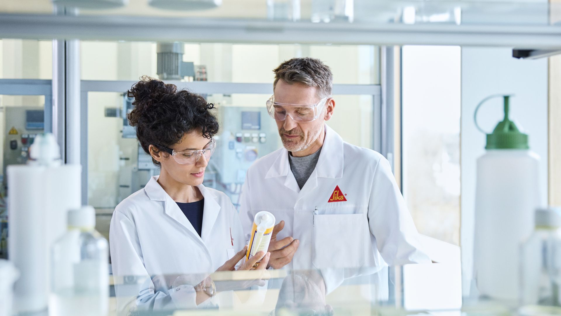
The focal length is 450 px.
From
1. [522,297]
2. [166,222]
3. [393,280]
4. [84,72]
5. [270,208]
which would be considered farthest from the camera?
[84,72]

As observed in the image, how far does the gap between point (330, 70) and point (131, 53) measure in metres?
2.13

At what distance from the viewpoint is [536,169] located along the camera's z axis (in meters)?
0.66

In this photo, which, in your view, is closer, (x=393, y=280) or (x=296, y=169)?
(x=393, y=280)

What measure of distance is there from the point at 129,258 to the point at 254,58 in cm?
261

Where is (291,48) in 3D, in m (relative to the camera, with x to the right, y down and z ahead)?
(0.09, -0.91, 3.74)

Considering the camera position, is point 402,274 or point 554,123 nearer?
point 402,274

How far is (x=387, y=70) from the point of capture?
148 inches

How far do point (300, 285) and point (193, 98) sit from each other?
85 cm

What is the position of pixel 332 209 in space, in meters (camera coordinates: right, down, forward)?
(0.20, 0.20, 1.75)

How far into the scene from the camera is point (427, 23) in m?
0.67

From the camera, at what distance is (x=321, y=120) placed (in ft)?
5.88

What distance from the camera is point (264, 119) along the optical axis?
3654 millimetres

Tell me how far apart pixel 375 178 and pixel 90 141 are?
247 cm

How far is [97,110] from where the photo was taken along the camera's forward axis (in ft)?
11.2

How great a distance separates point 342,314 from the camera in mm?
774

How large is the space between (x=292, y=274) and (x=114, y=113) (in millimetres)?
2833

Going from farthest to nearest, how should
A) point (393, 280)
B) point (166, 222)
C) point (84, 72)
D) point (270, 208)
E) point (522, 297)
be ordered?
point (84, 72)
point (270, 208)
point (166, 222)
point (393, 280)
point (522, 297)

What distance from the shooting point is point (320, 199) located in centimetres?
178

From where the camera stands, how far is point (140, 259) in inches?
52.8

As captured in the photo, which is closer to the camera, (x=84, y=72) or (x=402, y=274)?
(x=402, y=274)

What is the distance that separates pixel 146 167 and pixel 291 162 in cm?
190

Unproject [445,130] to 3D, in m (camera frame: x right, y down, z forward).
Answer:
(1.32, -0.22, 3.59)
